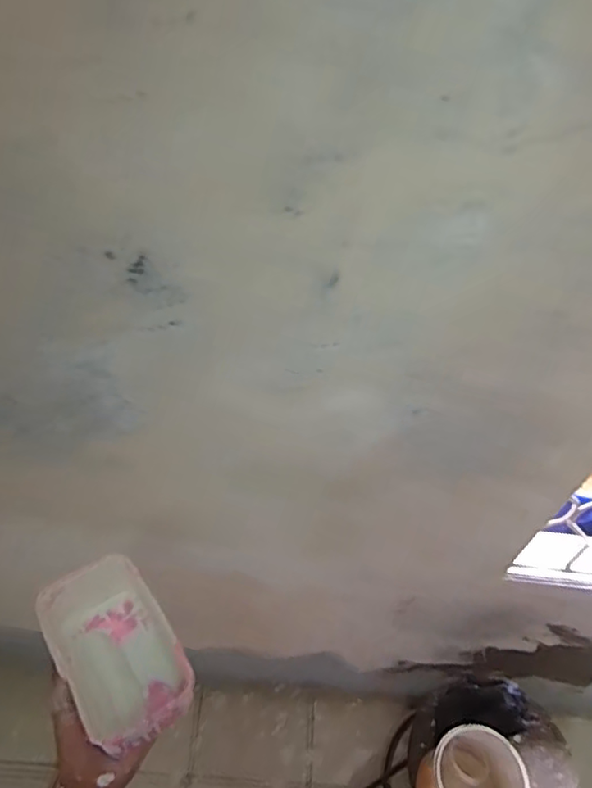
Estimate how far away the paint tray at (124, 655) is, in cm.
64.1
